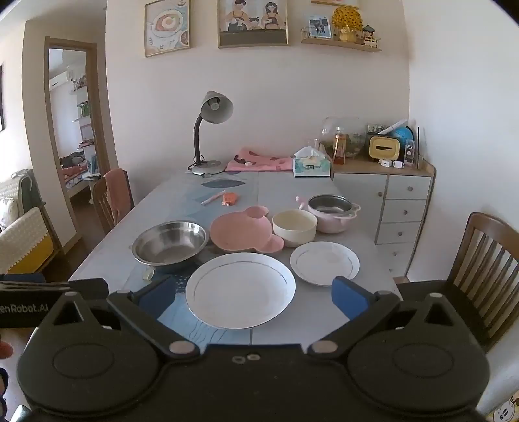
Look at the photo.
<question>With the gripper opened to 2 inches, will the tissue box @ 310,166 fit between the fingers?</question>
<answer>No.</answer>
<question>Need to know the nearer one: the desk lamp @ 217,107 or the steel bowl @ 166,246.</question>
<answer>The steel bowl.</answer>
<question>I want to know how far the tissue box @ 310,166 is from the camera.</question>
<answer>39.3 inches.</answer>
